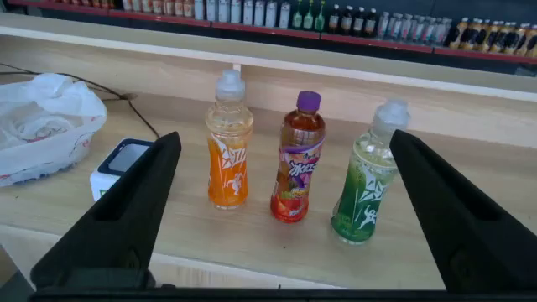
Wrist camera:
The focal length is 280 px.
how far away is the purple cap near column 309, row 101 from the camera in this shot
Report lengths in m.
Depth: 0.275 m.

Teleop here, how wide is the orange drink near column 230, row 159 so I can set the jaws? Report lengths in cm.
Close to 5.3 cm.

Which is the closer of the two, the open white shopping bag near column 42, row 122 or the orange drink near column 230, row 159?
Pretty sure it's the orange drink.

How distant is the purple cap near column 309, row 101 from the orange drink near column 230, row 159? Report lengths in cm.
15.2 cm or so.

